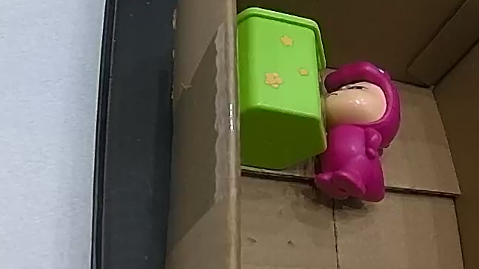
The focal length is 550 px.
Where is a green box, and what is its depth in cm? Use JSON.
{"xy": [280, 53], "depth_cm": 21.4}
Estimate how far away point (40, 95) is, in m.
0.251
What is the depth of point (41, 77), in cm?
25.5
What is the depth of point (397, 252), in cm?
25.4
